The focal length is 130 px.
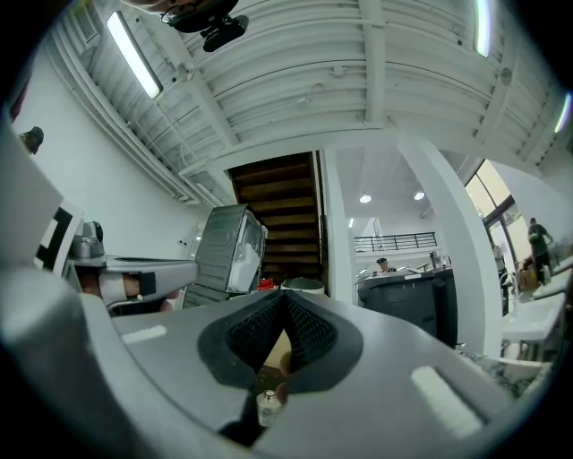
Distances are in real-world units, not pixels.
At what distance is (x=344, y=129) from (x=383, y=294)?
1489mm

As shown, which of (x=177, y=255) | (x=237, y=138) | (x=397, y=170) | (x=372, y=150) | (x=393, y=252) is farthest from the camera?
(x=393, y=252)

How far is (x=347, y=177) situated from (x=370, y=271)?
4.499 meters

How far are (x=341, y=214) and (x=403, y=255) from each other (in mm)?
6880

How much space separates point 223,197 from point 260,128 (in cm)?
152.5

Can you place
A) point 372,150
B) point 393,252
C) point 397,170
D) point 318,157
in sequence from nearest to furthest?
point 318,157
point 372,150
point 397,170
point 393,252

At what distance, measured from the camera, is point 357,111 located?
1125 millimetres

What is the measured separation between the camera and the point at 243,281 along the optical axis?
108.2 cm

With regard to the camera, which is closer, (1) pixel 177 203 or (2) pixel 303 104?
(2) pixel 303 104

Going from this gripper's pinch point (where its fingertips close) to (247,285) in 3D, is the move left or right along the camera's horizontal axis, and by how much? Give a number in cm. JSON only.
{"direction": "left", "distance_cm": 35.7}

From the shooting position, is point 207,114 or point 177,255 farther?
point 177,255

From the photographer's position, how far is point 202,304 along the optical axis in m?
0.917

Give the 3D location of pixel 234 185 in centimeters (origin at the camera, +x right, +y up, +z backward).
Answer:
(-83.6, 62.6, -197.7)

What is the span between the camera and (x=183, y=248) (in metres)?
2.294

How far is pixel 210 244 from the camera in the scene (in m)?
1.191

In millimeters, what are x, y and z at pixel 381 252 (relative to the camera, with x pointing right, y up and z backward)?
(4569, -1322, -5672)

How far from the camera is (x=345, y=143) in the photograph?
1.277 m

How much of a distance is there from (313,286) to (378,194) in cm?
609.4

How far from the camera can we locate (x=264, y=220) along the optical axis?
2.265 metres

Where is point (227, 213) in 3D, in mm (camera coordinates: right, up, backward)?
(-619, 117, -1324)

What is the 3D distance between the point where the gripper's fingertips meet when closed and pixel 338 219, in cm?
92.2

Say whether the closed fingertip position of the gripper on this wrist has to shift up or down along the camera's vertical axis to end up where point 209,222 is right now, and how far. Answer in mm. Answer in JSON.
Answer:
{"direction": "up", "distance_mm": 78}

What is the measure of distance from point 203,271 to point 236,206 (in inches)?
27.86

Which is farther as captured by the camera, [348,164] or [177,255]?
[348,164]

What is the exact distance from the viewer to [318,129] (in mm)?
1184

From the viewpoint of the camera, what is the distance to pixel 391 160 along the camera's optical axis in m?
3.928

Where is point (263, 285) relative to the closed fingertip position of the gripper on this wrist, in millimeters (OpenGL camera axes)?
(-161, -372, -784)
